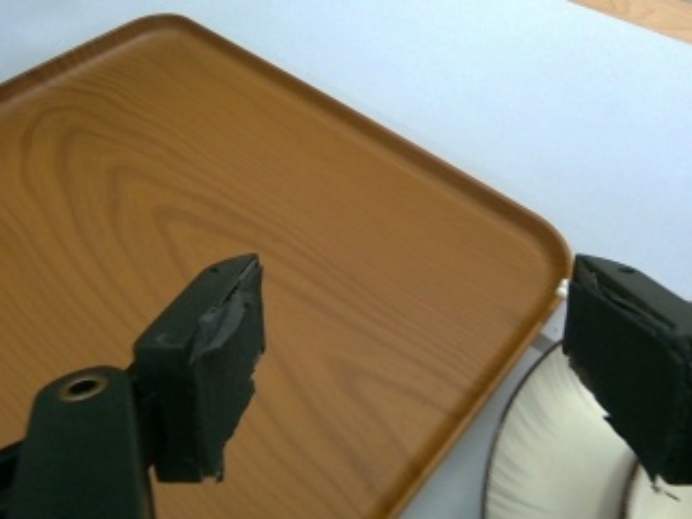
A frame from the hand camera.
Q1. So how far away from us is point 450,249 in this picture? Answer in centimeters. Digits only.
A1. 24.1

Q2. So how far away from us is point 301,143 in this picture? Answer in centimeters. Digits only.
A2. 29.5

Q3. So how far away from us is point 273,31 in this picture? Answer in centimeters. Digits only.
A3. 37.7

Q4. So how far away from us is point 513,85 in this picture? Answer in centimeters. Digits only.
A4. 31.6

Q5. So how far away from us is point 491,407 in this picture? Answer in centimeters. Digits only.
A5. 19.6

